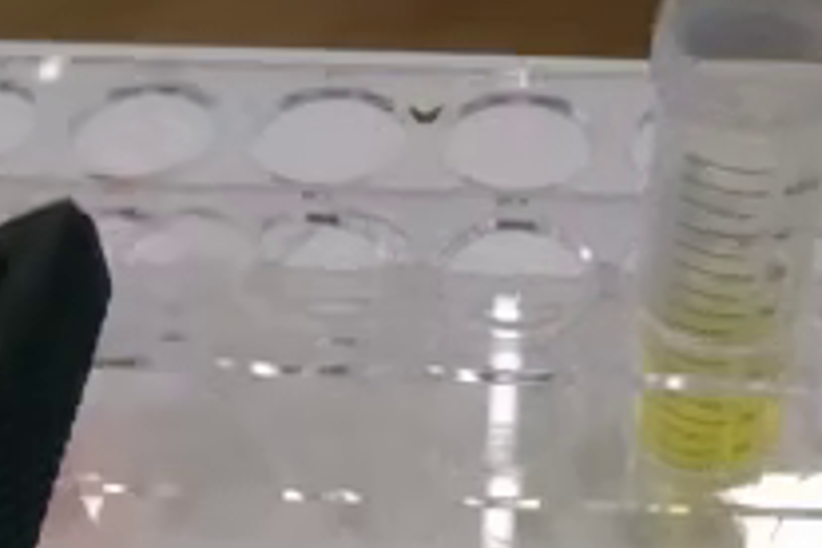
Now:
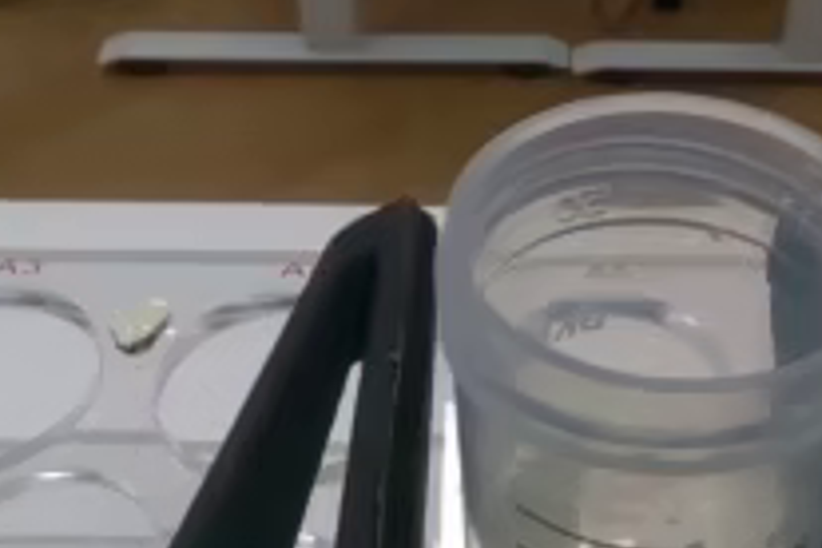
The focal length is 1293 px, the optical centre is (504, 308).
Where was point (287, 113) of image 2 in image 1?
out of view
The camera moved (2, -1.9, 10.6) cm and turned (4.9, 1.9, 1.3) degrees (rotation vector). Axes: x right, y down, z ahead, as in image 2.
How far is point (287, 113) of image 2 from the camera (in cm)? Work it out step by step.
In image 1: out of view, so can't triangulate
Depth ~ 157.2 cm
